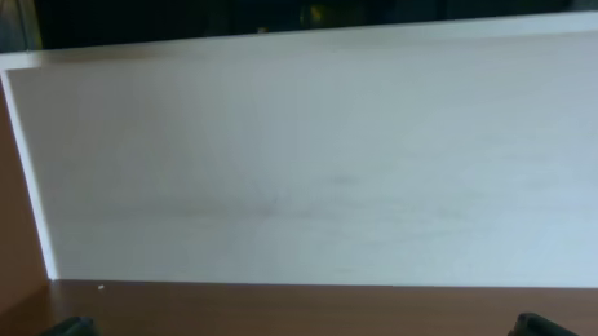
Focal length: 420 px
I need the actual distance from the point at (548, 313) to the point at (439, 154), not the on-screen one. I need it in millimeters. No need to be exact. 254 millimetres
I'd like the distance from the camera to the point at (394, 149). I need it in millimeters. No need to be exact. 603 millimetres
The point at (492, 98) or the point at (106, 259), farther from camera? the point at (106, 259)
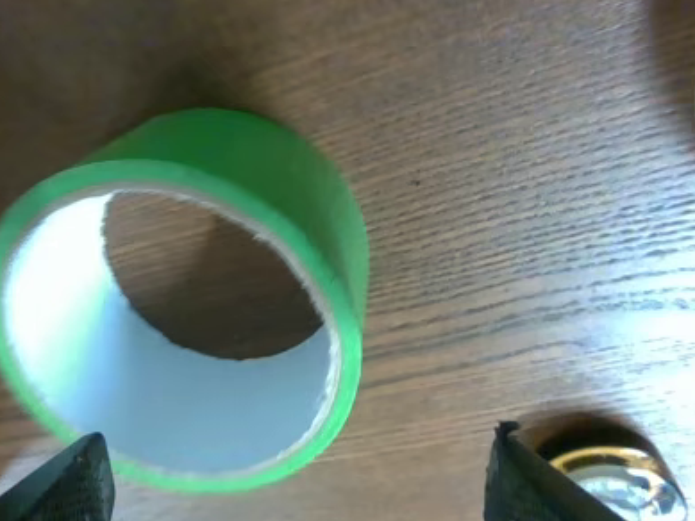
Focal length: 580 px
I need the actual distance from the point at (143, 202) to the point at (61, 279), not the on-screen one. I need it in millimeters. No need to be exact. 33 millimetres
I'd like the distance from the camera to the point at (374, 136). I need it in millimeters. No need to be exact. 156 millimetres
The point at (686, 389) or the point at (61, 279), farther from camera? the point at (686, 389)
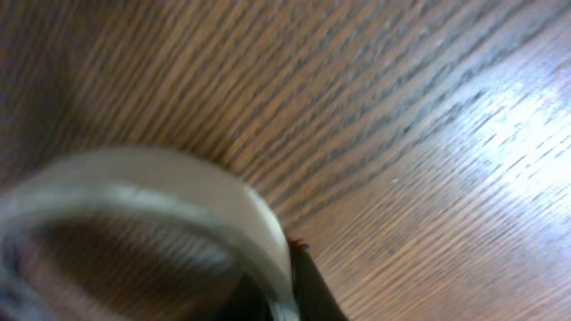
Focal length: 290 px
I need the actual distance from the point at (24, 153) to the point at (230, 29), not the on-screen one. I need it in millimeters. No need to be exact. 72 millimetres
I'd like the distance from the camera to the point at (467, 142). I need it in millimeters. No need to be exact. 79 millimetres
